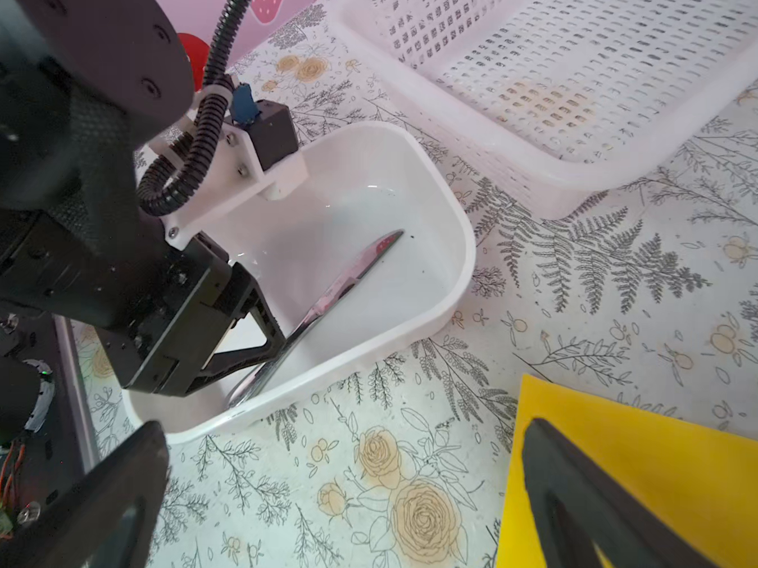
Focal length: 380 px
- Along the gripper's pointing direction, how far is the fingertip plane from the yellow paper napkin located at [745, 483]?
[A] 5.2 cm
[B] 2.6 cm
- A
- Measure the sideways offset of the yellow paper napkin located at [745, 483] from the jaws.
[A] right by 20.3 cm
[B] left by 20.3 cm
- A
